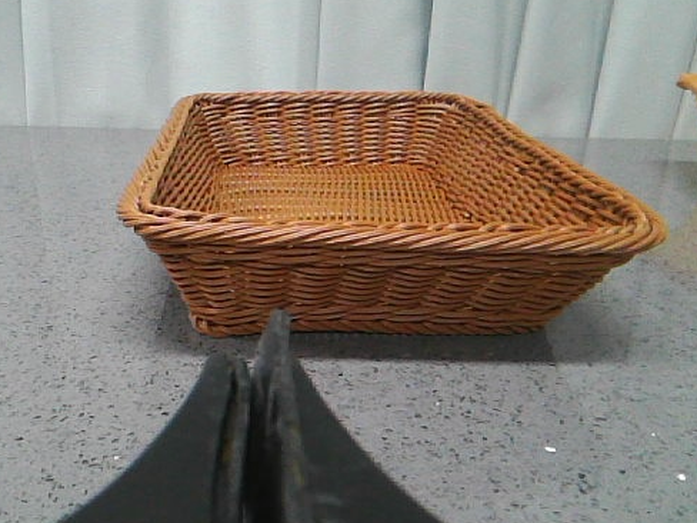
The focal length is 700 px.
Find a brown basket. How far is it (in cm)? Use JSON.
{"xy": [406, 242], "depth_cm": 28.4}
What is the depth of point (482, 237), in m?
0.287
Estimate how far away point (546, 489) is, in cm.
24.3
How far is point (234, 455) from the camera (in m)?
0.092
